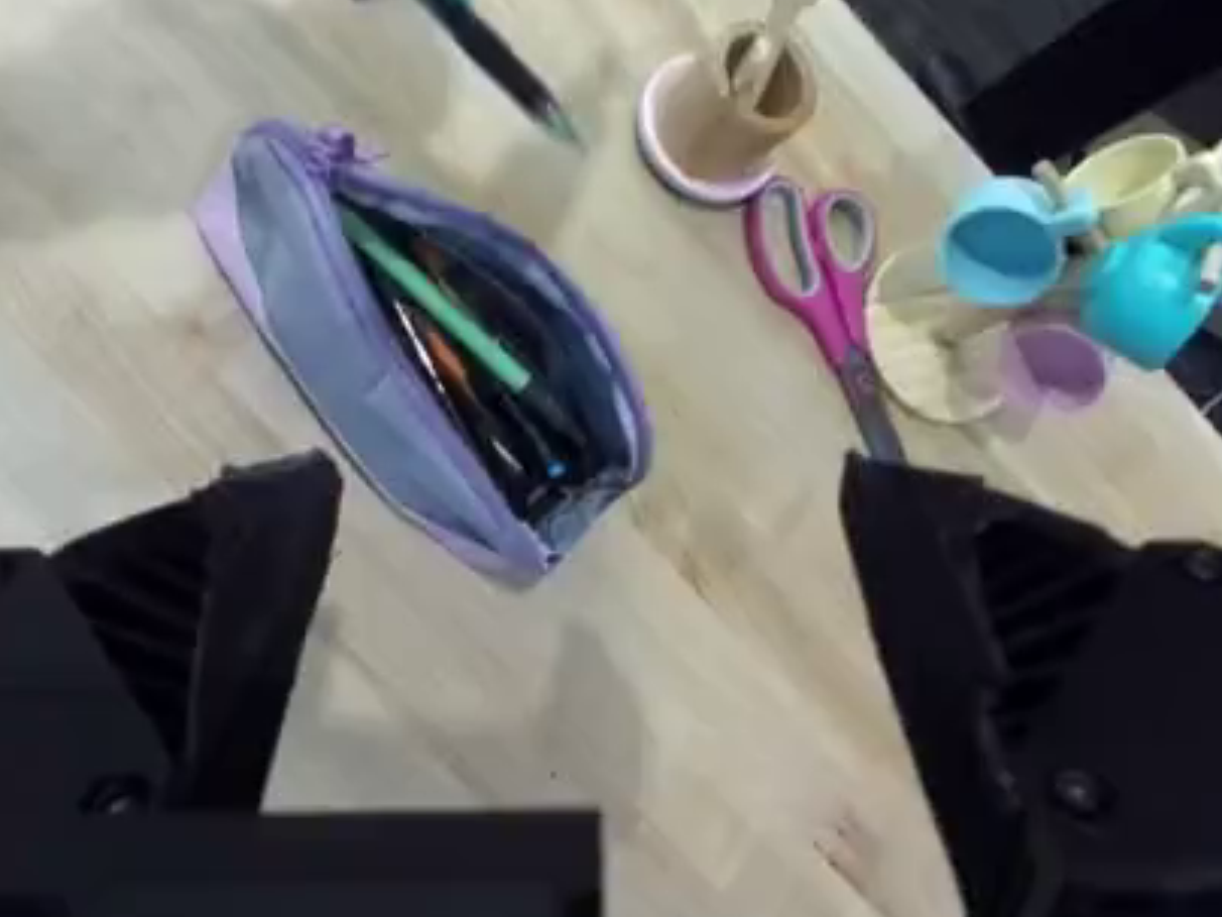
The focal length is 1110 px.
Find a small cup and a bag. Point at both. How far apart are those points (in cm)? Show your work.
Small cup: pixel (1005, 240), depth ~ 51.4 cm
Bag: pixel (300, 177), depth ~ 40.4 cm
Gap across the image ~ 29.9 cm
Depth gap = 51.4 - 40.4 = 11.0 cm
Straight-line distance = sqrt(gap across the image**2 + depth gap**2) = sqrt(29.9**2 + 11.0**2) = 31.9 cm
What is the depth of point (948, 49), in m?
1.830
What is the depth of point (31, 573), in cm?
13.9
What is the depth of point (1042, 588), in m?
0.142
